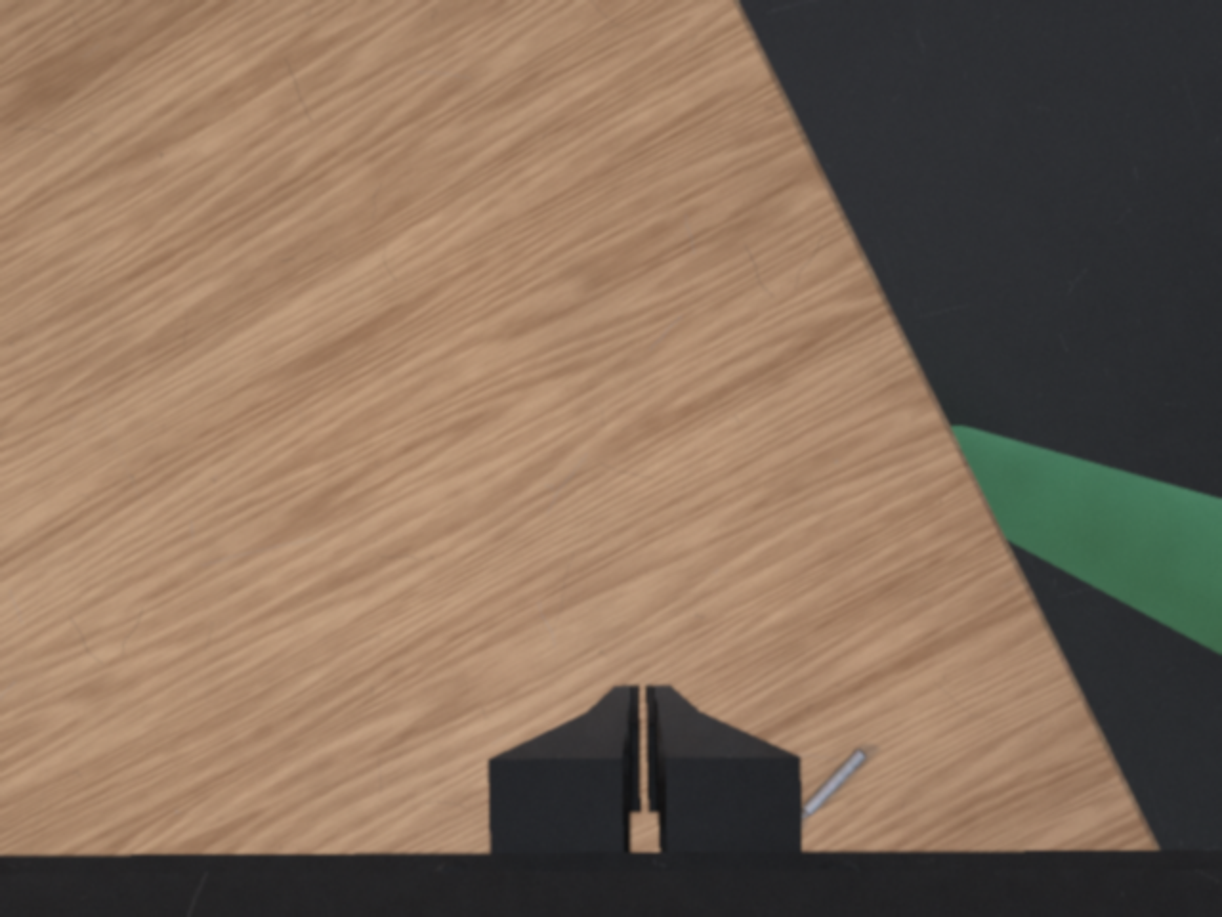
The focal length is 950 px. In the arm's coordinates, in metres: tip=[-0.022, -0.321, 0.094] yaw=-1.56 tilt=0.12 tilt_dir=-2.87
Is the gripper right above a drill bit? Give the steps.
Drill bit: at (833, 782)
Spot straight below the gripper: (627, 554)
Error right in the picture ≈ 0.062 m
Error up in the picture ≈ -0.073 m
Picture right, in the arm's axes = (cos(yaw), sin(yaw)) = (cos(-1.56), sin(-1.56)) = (0.011, -1.000)
Picture up, in the arm's axes = (-sin(yaw), cos(yaw)) = (1.000, 0.011)
Move = error right × picture right + error up × picture up = 0.062 × (0.011, -1.000) + (-0.073) × (1.000, 0.011) = (-0.072, -0.063) m
New position = tip + move = (-0.022, -0.321) + (-0.072, -0.063) = (-0.094, -0.384) m
Length of the move = √((-0.072)² + (-0.063)²) = 0.096 m
Lined up (within 0.02 m)? 0.096 ≥ 0.02, so no
